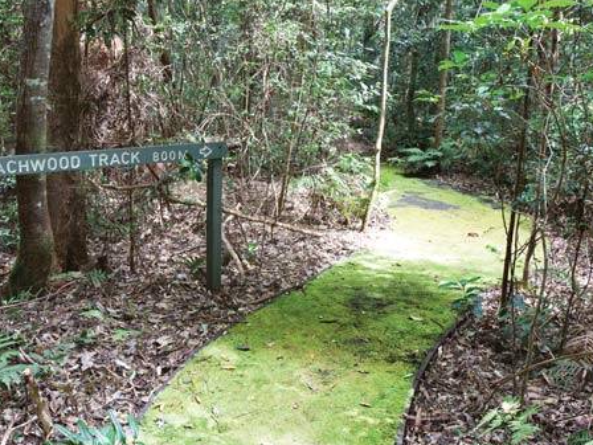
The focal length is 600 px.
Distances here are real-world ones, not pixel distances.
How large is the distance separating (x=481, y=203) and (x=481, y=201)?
0.14 m

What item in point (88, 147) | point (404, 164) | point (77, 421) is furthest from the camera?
point (404, 164)

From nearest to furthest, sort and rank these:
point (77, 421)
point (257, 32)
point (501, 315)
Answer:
1. point (77, 421)
2. point (501, 315)
3. point (257, 32)

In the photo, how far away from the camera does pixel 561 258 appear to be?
6.64 meters

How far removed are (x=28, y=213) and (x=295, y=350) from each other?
2.62m

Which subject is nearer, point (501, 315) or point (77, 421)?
point (77, 421)

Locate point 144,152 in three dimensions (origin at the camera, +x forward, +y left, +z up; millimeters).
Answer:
(5101, 1300, 595)

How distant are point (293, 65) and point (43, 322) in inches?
196

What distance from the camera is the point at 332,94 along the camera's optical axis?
9.16 meters

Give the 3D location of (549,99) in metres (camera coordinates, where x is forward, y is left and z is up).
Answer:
(4.27, -1.71, 0.82)

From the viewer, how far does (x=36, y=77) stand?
4.88m

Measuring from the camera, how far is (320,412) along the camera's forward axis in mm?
4067

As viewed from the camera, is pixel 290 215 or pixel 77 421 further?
pixel 290 215

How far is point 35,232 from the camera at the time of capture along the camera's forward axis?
5.20 metres

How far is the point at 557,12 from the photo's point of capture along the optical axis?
15.5 feet

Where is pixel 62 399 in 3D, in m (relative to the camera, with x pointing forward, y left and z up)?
(3.75, 1.51, -1.14)

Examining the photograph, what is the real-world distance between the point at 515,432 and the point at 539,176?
1799 millimetres

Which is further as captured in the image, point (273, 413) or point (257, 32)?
point (257, 32)

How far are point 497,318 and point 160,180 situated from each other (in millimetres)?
3503

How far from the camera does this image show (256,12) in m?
7.78

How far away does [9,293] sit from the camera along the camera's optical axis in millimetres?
5278

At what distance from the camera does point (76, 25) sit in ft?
18.6

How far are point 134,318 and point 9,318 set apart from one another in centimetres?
104
